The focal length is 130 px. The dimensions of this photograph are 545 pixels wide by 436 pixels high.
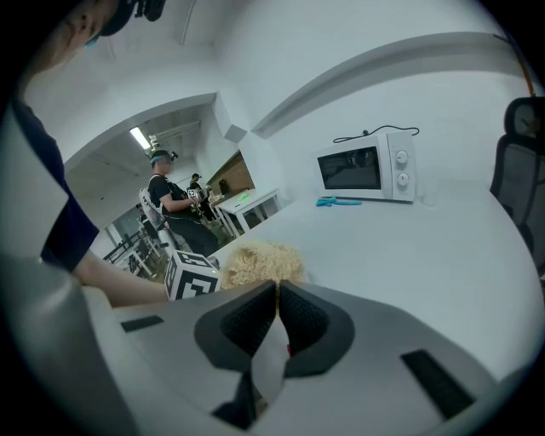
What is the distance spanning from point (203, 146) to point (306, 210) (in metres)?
4.03

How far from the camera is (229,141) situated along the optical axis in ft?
6.51

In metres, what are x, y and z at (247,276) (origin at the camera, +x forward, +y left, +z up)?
(0.121, 0.030, -0.060)

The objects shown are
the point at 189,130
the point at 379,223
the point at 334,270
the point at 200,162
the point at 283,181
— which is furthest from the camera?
the point at 200,162

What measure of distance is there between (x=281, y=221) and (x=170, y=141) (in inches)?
189.49

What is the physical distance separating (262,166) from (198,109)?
274.8 centimetres

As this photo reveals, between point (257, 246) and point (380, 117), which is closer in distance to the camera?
point (257, 246)

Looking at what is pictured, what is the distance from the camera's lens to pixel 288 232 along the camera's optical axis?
1.637ft

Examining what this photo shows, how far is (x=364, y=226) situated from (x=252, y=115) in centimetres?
151.3

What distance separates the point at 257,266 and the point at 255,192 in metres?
1.62

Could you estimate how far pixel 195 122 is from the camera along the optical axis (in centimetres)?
245.6

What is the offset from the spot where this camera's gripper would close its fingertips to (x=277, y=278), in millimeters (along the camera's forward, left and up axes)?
(7, -7, -4)

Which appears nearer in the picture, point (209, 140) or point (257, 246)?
point (257, 246)

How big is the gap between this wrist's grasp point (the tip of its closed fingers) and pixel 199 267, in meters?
0.12

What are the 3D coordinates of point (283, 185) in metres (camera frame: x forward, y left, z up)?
(1.642, -0.077, 0.419)

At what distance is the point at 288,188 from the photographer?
5.226 ft

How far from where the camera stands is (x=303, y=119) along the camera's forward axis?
0.94m

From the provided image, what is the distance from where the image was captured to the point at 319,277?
275 mm

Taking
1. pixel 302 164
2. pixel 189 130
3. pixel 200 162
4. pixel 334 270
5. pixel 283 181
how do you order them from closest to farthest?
pixel 334 270, pixel 302 164, pixel 283 181, pixel 189 130, pixel 200 162

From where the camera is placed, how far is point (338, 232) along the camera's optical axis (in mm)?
386

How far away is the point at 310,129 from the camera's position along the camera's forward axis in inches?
37.44

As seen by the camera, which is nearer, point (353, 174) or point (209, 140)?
point (353, 174)

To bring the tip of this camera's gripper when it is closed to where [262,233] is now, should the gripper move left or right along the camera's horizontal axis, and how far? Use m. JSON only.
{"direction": "left", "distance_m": 0.058}

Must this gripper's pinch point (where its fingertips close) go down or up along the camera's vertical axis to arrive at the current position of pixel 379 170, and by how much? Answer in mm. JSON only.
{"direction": "up", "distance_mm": 219}

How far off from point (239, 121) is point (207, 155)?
267.6 centimetres

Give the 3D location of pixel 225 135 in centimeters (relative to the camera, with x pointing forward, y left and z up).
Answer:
(147.3, 69.4, 108.7)

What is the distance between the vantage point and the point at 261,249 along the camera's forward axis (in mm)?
126
